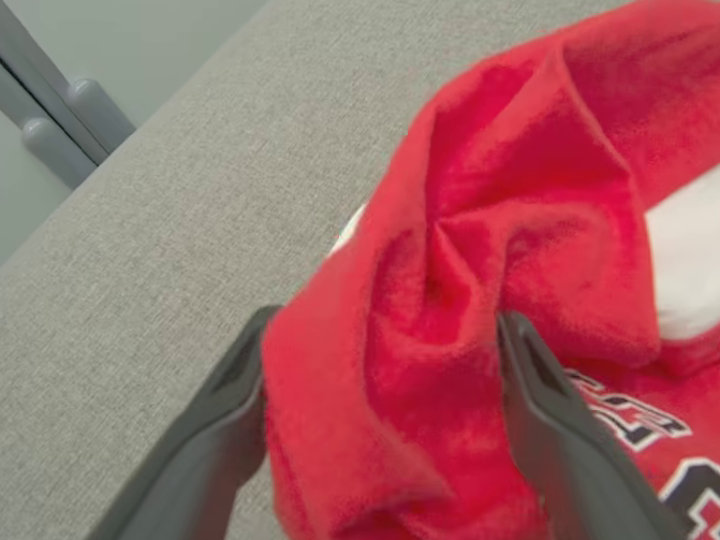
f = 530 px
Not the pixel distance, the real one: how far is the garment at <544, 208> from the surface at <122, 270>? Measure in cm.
about 21.7 cm
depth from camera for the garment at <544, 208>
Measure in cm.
about 10.5 cm
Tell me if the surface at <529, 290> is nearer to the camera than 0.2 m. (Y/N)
Y
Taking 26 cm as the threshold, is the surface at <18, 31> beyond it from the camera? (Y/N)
Y
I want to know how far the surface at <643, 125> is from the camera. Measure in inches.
about 4.6 in
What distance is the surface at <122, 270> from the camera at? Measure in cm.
about 25.8 cm
